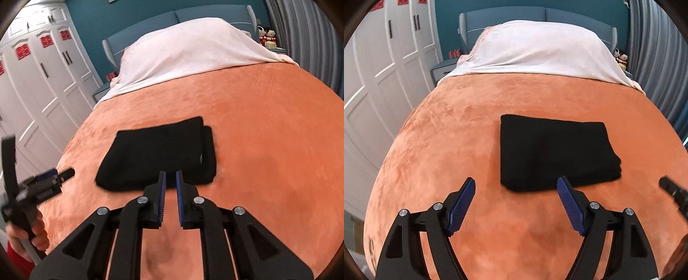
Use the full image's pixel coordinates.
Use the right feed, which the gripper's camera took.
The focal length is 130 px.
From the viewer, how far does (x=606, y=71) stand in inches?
27.76

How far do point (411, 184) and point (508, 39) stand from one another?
1.00 meters

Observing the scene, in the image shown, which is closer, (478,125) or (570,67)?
(478,125)

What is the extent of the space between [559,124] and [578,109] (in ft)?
0.68

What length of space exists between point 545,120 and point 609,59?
0.94m

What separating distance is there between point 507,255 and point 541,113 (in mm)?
433

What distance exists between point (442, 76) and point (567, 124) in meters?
1.63

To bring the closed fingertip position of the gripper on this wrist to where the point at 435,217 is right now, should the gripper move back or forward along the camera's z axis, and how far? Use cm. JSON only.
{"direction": "back", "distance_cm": 6.9}

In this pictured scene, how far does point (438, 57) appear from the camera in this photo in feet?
4.30

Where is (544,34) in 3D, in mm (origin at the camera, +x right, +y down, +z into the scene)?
(186, -750, 657)

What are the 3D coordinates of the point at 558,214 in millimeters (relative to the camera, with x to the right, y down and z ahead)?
(86, 144, 239)

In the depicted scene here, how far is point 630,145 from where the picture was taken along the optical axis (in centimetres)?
35.1

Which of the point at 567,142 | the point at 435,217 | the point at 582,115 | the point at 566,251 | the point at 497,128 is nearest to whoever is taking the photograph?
the point at 435,217

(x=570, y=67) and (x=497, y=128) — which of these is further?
(x=570, y=67)

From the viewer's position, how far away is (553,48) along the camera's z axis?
0.67 m

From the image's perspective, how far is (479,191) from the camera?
0.28m

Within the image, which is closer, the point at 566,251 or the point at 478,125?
the point at 566,251

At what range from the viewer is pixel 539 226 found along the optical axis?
224mm

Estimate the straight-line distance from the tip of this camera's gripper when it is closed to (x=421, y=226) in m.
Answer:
0.10

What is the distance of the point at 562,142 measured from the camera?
0.31 meters

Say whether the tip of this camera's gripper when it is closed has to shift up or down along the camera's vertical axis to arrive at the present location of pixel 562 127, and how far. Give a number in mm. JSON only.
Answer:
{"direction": "up", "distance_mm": 80}

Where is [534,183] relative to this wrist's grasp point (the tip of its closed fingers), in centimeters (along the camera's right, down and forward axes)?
(3.5, 4.4, 12.7)

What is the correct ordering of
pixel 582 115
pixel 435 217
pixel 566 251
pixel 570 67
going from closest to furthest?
pixel 435 217 → pixel 566 251 → pixel 582 115 → pixel 570 67

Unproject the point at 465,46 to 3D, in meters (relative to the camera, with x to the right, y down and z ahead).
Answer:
(-0.588, -1.129, 1.150)

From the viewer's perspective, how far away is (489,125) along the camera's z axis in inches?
16.59

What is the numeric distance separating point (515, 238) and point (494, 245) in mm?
43

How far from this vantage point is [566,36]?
0.63 metres
